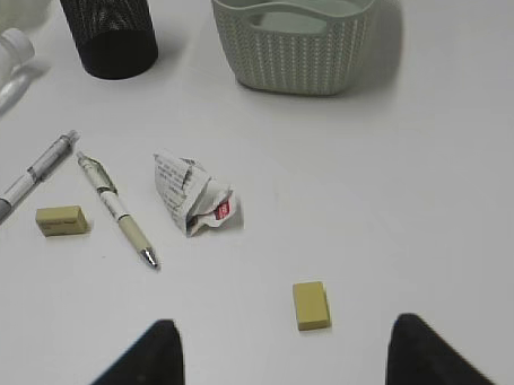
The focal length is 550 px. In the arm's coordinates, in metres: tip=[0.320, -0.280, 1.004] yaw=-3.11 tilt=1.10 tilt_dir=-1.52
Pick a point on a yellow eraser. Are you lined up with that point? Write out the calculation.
Yellow eraser: pixel (308, 294)
Spot straight below the gripper: below the image
Offset right in the image: about 0.010 m
Offset up in the image: about 0.155 m
Image right, in the arm's axes = (cos(yaw), sin(yaw)) = (cos(-3.11), sin(-3.11)) = (-1.000, -0.032)
Image up, in the arm's axes = (-sin(yaw), cos(yaw)) = (0.032, -1.000)
Move = offset right * image right + offset up * image up = 0.010 * (-1.000, -0.032) + 0.155 * (0.032, -1.000) = (-0.005, -0.155) m
New position = tip + move = (0.320, -0.280) + (-0.005, -0.155) = (0.315, -0.435) m
Length of the move = sqrt((-0.005)^2 + (-0.155)^2) = 0.155 m
Lined up (within 0.02 m)? 0.155 >= 0.02, so no
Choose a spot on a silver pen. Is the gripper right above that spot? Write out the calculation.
Silver pen: pixel (40, 169)
Spot straight below the gripper: below the image
Offset right in the image: about -0.209 m
Offset up in the image: about 0.289 m
Image right, in the arm's axes = (cos(yaw), sin(yaw)) = (cos(-3.11), sin(-3.11)) = (-1.000, -0.032)
Image up, in the arm's axes = (-sin(yaw), cos(yaw)) = (0.032, -1.000)
Move = offset right * image right + offset up * image up = -0.209 * (-1.000, -0.032) + 0.289 * (0.032, -1.000) = (0.218, -0.282) m
New position = tip + move = (0.320, -0.280) + (0.218, -0.282) = (0.538, -0.562) m
Length of the move = sqrt(0.218^2 + (-0.282)^2) = 0.356 m
Lined up (within 0.02 m)? 0.356 >= 0.02, so no
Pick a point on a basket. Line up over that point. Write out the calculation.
Basket: pixel (302, 44)
Spot straight below the gripper: below the image
Offset right in the image: about 0.014 m
Offset up in the image: about 0.375 m
Image right, in the arm's axes = (cos(yaw), sin(yaw)) = (cos(-3.11), sin(-3.11)) = (-1.000, -0.032)
Image up, in the arm's axes = (-sin(yaw), cos(yaw)) = (0.032, -1.000)
Move = offset right * image right + offset up * image up = 0.014 * (-1.000, -0.032) + 0.375 * (0.032, -1.000) = (-0.002, -0.375) m
New position = tip + move = (0.320, -0.280) + (-0.002, -0.375) = (0.318, -0.655) m
Length of the move = sqrt((-0.002)^2 + (-0.375)^2) = 0.375 m
Lined up before the move (within 0.02 m)? 0.375 >= 0.02, so no
